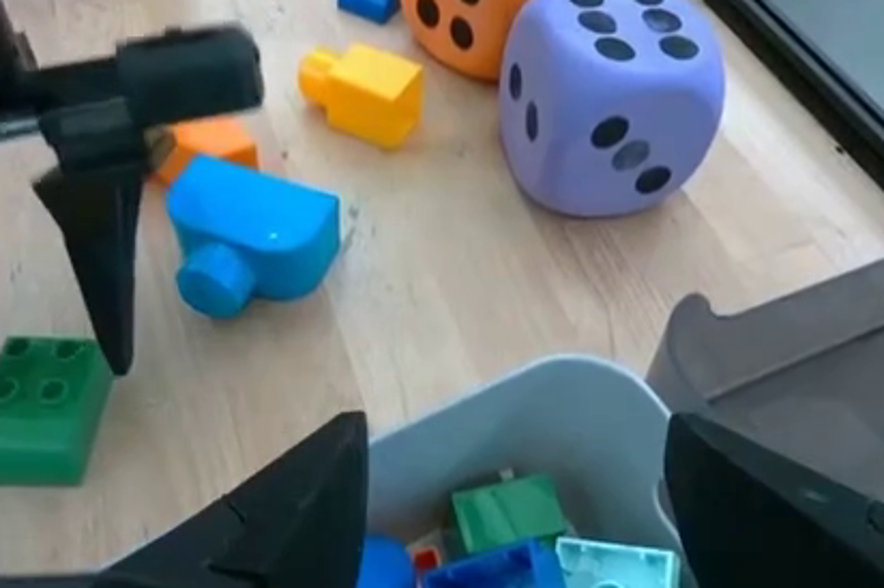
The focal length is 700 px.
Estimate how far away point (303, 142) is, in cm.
33.5
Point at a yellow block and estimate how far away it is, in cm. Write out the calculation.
Location: (363, 84)
Edge pixels: (301, 71), (419, 111)
Size in the image = √((419 − 301)² + (111 − 71)²) = 125 px
Actual size ≈ 5.9 cm
Distance from the camera = focal length × actual size ÷ size in the image = 700 × 5.9 ÷ 125 = 33.0 cm
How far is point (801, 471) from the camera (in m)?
0.083
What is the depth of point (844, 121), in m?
0.381
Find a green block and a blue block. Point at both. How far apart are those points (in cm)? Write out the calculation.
Green block: pixel (35, 428), depth ≈ 22.1 cm
Blue block: pixel (254, 222), depth ≈ 26.2 cm
Offset in the image plane ≈ 9.3 cm
Depth offset = 26.2 − 22.1 = 4.1 cm
Distance = √(offset in the image plane² + depth offset²) = √(9.3² + 4.1²) = 10.2 cm
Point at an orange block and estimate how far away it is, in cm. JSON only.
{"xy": [230, 138], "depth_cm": 28.9}
